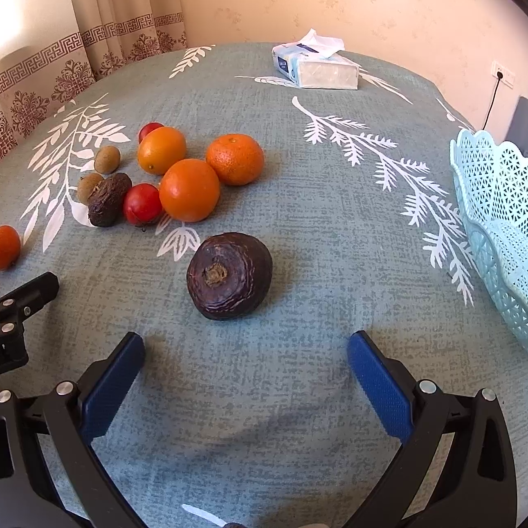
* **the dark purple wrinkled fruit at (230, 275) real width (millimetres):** 40
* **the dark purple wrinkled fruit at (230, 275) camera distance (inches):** 4.2
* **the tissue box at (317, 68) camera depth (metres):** 0.239
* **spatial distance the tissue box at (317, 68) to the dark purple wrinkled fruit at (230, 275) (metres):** 0.306
